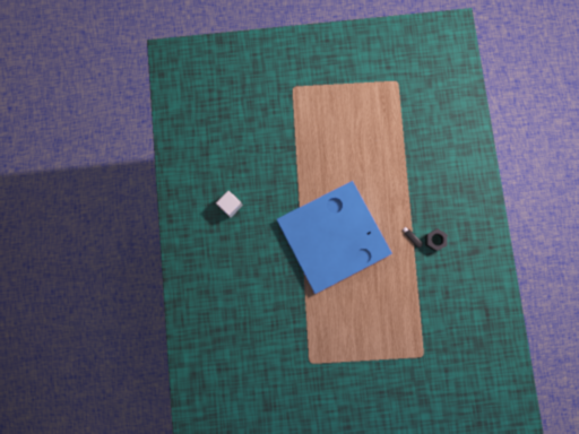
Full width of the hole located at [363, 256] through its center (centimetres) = 3.0
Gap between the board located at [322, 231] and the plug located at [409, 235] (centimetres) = 4.3
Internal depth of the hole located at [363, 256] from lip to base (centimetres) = 0.6
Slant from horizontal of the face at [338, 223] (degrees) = 0
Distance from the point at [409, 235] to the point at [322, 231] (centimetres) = 17.7
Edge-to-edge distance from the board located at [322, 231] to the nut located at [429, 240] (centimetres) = 7.2
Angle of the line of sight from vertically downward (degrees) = 8
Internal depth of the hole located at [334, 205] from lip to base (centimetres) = 0.9
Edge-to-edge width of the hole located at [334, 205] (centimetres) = 3.3
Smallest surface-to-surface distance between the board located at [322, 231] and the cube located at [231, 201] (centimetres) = 7.7
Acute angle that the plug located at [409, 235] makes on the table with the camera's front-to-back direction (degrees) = 41
